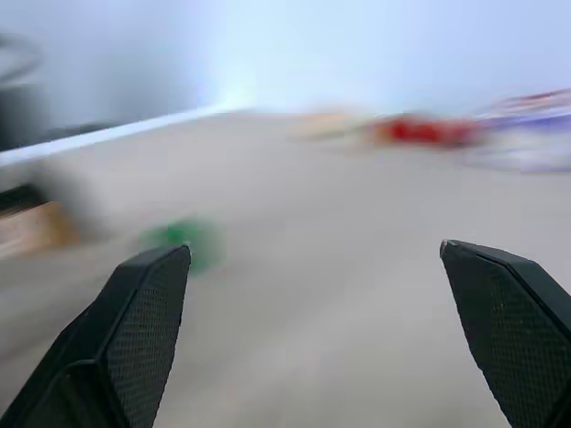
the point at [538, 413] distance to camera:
6.5 centimeters
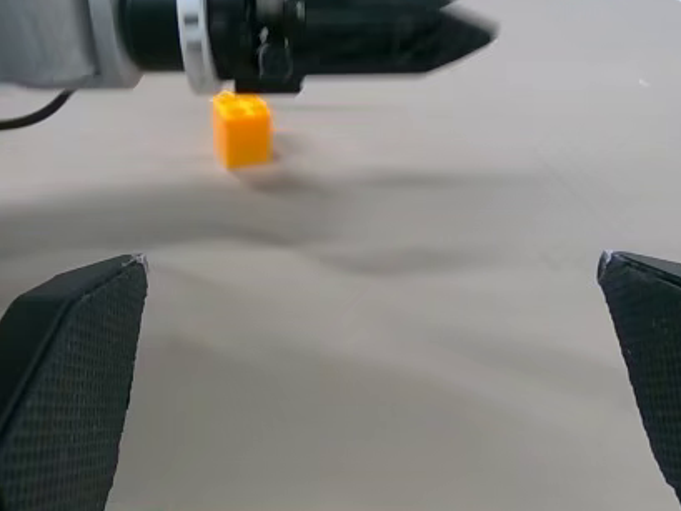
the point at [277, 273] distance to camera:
33.7 centimeters
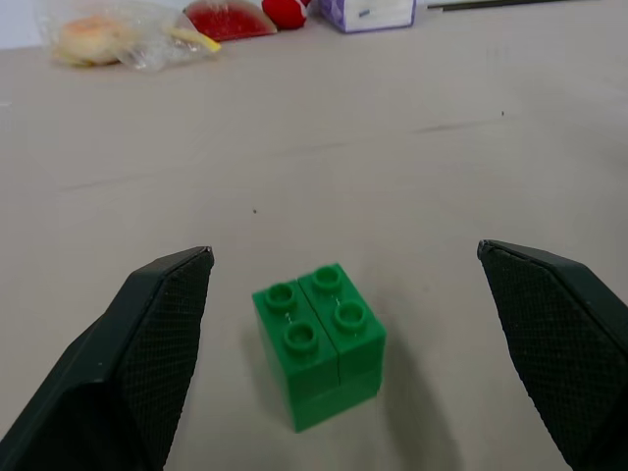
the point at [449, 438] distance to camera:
12.3 centimeters
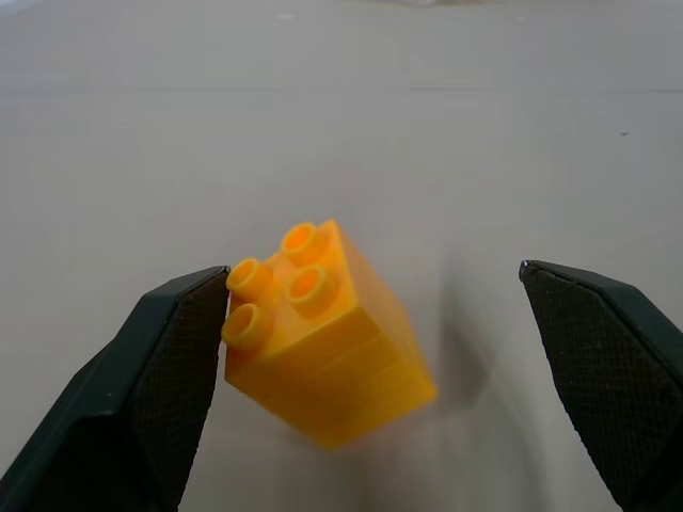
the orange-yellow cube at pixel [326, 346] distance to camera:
8.5 centimeters
